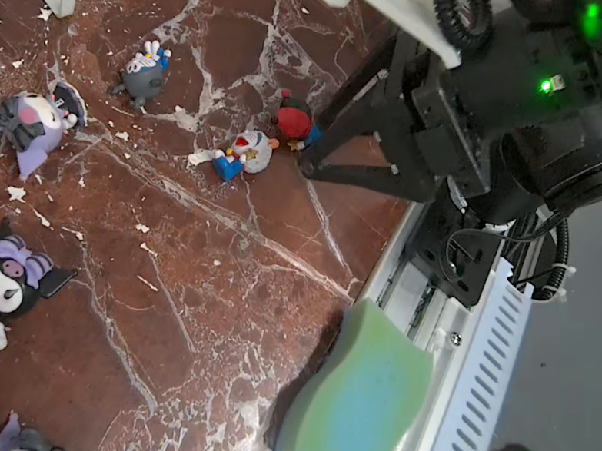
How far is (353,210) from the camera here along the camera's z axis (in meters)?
0.432

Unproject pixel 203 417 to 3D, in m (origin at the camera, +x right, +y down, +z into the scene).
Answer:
(-0.061, 0.107, 0.317)

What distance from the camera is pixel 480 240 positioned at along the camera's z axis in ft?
1.496

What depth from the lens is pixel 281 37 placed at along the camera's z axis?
468mm

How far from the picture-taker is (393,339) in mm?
360

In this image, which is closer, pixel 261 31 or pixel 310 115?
pixel 310 115

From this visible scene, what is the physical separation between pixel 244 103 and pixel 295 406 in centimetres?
22.1

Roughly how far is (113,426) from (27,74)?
0.228m

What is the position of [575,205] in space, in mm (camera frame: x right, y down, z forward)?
(192, -15, 396)

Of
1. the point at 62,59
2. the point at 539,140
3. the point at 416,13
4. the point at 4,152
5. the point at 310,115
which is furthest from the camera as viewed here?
the point at 310,115

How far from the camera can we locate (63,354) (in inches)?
11.43

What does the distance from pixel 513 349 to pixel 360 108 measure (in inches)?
10.55

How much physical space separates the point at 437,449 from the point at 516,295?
6.17 inches

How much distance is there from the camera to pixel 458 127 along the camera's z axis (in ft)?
0.850

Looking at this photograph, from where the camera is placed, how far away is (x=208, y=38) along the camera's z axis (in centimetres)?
42.8

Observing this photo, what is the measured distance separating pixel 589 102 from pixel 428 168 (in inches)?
3.03

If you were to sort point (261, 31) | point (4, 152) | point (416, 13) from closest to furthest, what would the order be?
1. point (416, 13)
2. point (4, 152)
3. point (261, 31)

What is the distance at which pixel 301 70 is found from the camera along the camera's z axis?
46.4 centimetres

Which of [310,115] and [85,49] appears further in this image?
[310,115]

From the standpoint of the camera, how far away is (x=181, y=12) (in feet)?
1.396

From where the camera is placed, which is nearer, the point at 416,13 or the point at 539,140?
the point at 416,13

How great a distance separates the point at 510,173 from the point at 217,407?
27.9cm

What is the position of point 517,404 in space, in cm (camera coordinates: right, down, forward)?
(16.1, 12.5, 43.1)
